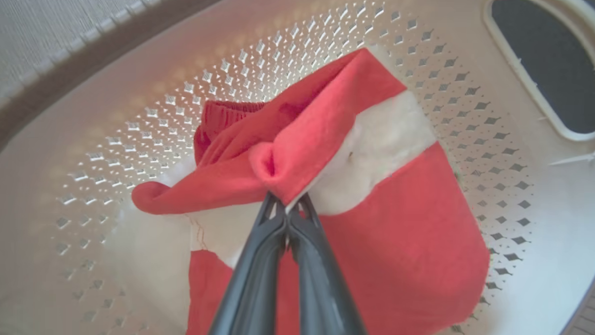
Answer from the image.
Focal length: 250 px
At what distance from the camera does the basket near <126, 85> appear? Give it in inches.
Its depth is about 4.2 in.

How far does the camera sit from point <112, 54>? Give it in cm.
8.9 cm.

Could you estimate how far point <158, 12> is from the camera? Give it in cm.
8.9 cm or so.

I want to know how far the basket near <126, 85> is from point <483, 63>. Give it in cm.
Somewhere around 20.5 cm.

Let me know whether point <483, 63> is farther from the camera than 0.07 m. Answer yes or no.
yes

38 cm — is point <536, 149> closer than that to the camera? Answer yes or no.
yes

